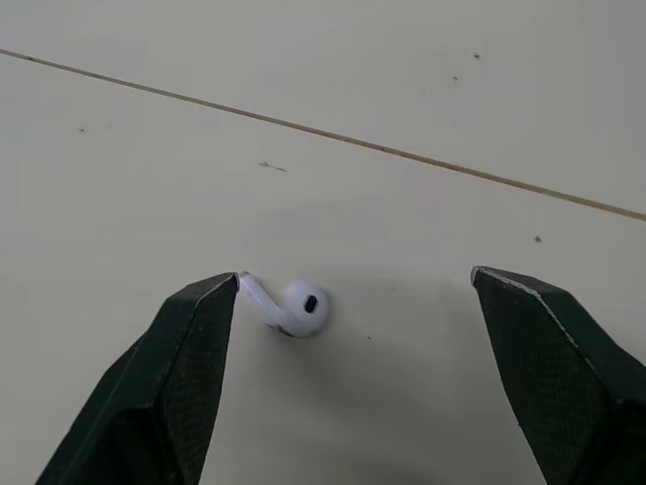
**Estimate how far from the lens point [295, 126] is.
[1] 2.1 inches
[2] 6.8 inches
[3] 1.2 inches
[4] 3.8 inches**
[2]

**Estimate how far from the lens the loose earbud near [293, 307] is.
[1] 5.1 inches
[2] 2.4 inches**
[1]

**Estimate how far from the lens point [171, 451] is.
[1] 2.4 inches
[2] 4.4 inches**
[1]

